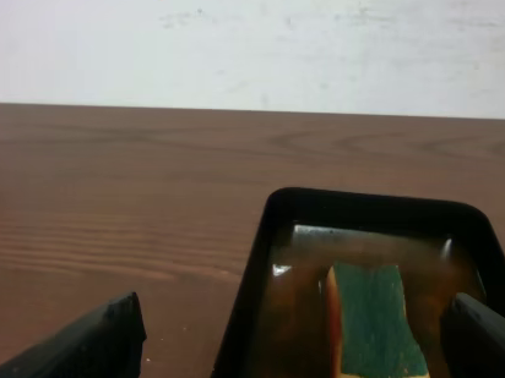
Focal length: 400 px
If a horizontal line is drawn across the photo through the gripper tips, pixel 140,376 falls below it.
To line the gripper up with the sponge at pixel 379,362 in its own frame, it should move 5cm right and 12cm down.
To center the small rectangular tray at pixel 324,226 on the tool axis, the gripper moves 3cm right and 13cm down.
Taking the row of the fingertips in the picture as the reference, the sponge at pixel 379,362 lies below it.
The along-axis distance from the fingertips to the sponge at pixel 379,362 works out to 8cm.
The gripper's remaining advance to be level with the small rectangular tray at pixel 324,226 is 24cm.
